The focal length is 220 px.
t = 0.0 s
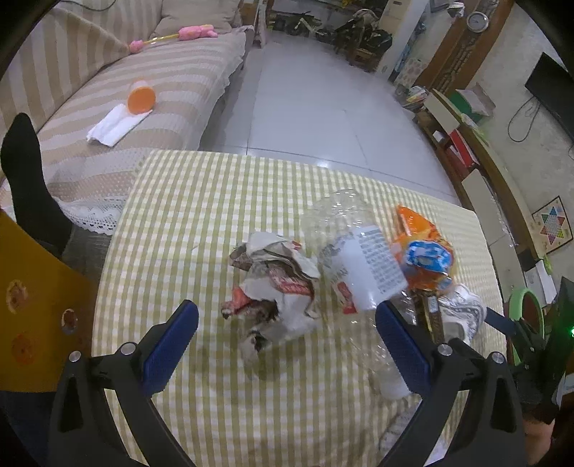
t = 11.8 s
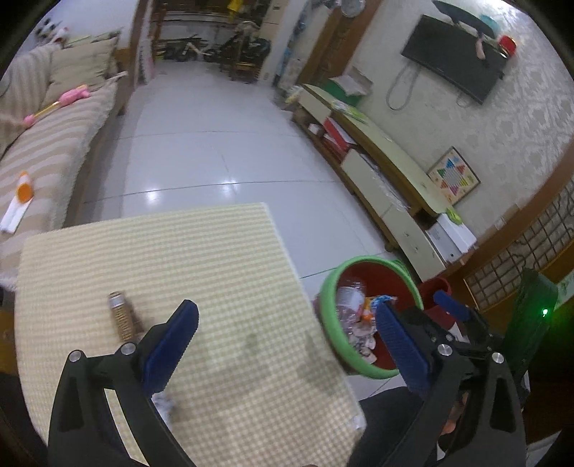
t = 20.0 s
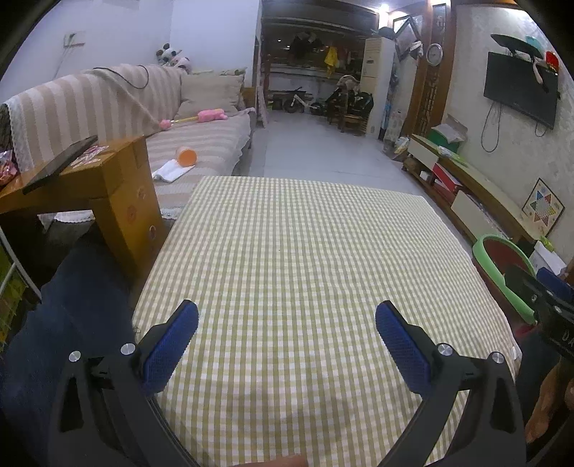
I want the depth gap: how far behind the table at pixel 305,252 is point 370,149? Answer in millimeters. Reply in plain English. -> By about 2043 millimeters.
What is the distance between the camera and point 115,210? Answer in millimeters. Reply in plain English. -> About 201 millimeters from the camera.
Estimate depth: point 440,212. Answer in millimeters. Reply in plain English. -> The depth is 1395 millimeters.
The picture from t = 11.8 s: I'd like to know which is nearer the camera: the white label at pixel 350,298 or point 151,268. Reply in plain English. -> That's point 151,268.
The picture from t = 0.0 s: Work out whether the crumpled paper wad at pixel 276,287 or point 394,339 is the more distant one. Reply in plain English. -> The crumpled paper wad at pixel 276,287, by depth.
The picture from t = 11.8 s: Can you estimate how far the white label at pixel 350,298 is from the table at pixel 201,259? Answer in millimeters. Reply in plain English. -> Around 287 millimeters, point to point.
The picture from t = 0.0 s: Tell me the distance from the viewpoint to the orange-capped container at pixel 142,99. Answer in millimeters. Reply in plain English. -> About 283 millimeters.
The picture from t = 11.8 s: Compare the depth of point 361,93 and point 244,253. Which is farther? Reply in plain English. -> Point 361,93 is farther.
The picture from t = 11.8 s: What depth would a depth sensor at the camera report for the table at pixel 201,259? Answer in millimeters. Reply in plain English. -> 335 millimeters from the camera.
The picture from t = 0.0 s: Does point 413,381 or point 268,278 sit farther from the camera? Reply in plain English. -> That would be point 268,278.
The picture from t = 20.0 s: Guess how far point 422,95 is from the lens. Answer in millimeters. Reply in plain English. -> That's 1758 millimeters.
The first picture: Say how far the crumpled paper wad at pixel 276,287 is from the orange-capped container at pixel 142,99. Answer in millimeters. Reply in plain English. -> Best guess: 433 millimeters.
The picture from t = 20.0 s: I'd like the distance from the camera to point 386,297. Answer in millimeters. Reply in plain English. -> I'd estimate 258 millimeters.
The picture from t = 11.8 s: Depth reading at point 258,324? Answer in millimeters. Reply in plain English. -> 308 millimeters, roughly.
